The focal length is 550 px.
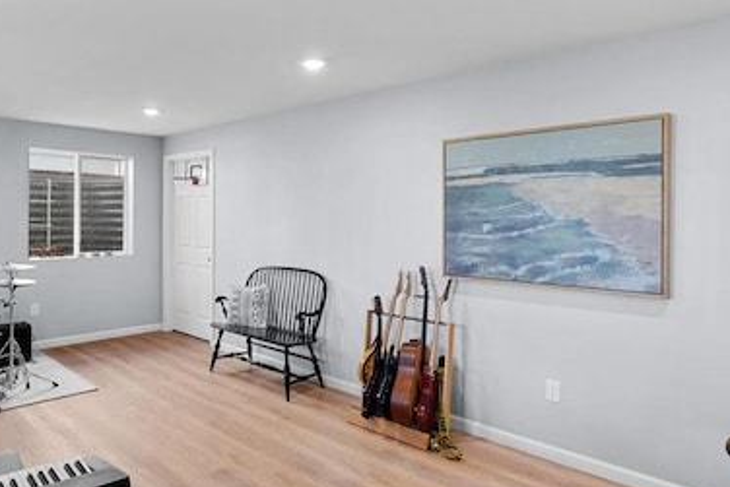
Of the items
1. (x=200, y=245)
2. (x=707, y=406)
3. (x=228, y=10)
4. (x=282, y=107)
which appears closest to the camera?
(x=228, y=10)

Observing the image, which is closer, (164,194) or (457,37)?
(457,37)

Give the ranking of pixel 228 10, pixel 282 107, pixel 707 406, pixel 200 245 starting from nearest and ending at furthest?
pixel 228 10, pixel 707 406, pixel 282 107, pixel 200 245

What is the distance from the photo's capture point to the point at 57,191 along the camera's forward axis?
5.47 metres

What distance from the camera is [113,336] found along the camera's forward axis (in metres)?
5.87

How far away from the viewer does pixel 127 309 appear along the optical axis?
602cm

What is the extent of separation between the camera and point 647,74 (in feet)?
9.89

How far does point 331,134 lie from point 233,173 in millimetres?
1354

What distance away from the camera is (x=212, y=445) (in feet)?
10.9

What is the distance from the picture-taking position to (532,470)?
3.29 metres

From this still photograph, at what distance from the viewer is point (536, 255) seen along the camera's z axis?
3.37 metres

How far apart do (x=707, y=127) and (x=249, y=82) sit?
2.62m

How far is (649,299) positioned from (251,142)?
11.4 ft

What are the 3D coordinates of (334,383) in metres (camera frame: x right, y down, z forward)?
(-0.28, 1.11, 4.50)

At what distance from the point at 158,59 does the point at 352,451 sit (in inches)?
103

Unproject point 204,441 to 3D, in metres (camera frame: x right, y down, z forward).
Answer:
(-1.01, 1.23, 3.38)

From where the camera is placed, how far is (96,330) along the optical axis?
226 inches

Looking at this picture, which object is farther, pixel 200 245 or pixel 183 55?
pixel 200 245

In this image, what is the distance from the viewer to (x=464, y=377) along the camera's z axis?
376 cm

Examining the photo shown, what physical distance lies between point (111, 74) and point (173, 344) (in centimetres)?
323

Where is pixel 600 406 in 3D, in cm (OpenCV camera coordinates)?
(122, 86, 324)

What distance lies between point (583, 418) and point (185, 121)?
409 cm
